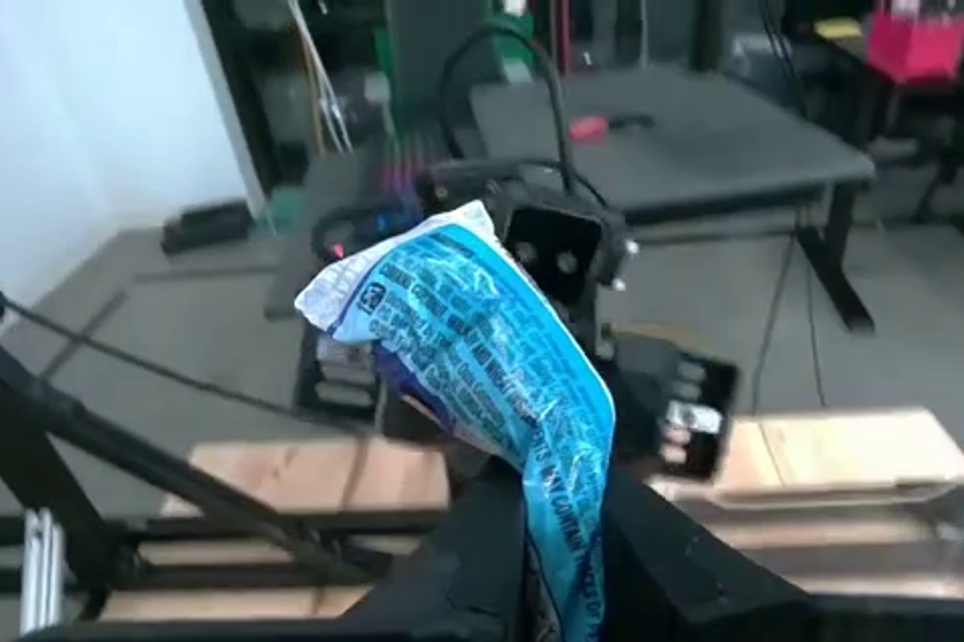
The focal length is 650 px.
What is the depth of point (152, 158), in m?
3.264
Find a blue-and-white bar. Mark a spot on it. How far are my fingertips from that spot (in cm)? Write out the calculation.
Where the fingertips would meet: pixel (543, 476), depth ~ 10.9 cm
Blue-and-white bar: pixel (493, 364), depth ~ 9.2 cm
Ahead = object depth - fingertip depth = 9.2 - 10.9 = -1.7 cm
Right of the fingertips ~ -0.9 cm
Down from the fingertips ~ -1.9 cm
Distance = sqrt(ahead**2 + right**2 + down**2) = sqrt((-1.7)**2 + (-0.9)**2 + (-1.9)**2) = 2.7 cm
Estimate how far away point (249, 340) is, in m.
2.660
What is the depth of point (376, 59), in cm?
310.3
